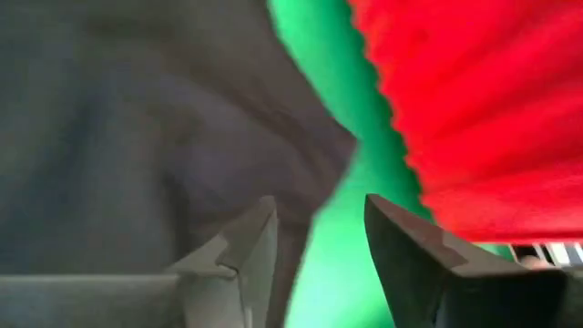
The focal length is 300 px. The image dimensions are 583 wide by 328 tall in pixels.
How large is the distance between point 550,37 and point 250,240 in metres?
0.17

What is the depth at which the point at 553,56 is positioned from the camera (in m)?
0.14

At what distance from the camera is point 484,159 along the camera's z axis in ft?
0.61

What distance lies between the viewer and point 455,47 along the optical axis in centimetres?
18.3

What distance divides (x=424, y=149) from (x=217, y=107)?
0.16 m

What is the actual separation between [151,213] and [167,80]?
9.8 cm

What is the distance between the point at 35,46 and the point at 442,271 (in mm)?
267

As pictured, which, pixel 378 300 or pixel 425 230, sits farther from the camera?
pixel 378 300

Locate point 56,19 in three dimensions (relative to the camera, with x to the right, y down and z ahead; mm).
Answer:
(-164, -102, 206)

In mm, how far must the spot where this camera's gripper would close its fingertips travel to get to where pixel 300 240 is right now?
121

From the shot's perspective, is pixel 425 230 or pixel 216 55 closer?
pixel 425 230

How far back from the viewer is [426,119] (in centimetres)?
21.6

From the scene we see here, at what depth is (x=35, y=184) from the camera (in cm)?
18.0

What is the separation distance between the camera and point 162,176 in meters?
0.20

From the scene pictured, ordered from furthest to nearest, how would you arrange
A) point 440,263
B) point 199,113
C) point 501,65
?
1. point 199,113
2. point 501,65
3. point 440,263

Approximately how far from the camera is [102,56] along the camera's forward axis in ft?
0.69

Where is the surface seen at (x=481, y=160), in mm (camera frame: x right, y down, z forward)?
(124, -2, 189)

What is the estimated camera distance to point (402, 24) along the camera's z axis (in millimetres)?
216

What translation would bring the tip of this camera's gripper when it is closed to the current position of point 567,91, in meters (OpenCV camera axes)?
(0.119, -0.053, 0.028)

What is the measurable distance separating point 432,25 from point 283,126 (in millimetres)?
127

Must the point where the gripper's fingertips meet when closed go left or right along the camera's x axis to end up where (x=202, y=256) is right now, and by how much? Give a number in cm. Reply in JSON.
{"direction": "left", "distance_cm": 2.9}

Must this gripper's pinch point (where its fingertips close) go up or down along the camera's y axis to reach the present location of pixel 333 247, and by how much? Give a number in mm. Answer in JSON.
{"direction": "down", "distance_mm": 47}

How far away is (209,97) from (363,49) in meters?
0.16

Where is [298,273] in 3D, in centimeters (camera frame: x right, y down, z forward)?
(0.7, 8.1, 21.9)

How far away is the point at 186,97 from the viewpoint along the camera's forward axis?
0.22 meters

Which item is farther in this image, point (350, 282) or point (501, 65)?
point (350, 282)

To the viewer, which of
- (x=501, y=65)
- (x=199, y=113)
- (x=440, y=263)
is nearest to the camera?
(x=440, y=263)
